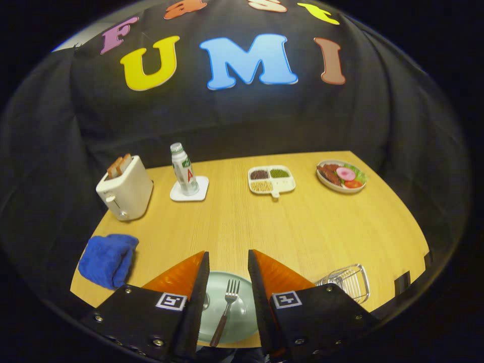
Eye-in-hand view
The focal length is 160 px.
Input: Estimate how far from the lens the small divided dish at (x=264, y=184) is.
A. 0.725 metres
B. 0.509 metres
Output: B.
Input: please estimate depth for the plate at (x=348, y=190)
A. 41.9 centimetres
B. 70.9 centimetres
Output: A.
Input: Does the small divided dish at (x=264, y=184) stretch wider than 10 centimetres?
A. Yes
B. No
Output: A.
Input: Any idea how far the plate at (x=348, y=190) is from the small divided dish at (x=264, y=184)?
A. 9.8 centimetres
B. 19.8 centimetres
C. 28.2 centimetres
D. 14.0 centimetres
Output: C.
